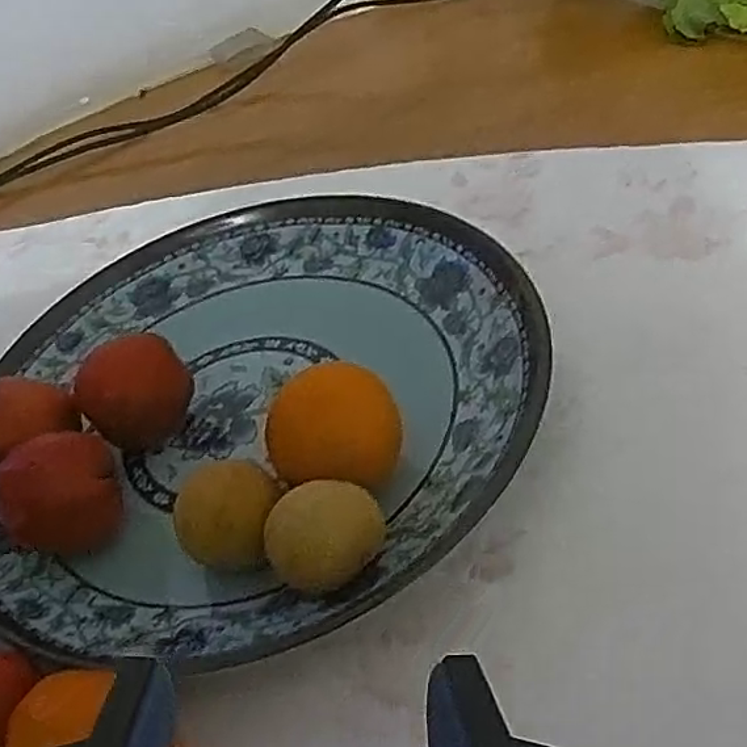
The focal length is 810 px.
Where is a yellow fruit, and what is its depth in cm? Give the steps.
Pixel: (320, 528)
Edge pixels: (279, 577), (366, 490)
Apparent span = sqrt((366 - 279)**2 + (577 - 490)**2) = 123 px
Physical span ~ 2.5 cm
Depth = focal length * physical span / apparent span = 810 * 2.5 / 123 = 16.5 cm
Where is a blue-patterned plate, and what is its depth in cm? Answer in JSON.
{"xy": [394, 285], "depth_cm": 23.8}
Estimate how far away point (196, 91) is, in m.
0.457
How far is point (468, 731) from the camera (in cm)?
9.6
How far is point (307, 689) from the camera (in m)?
0.168
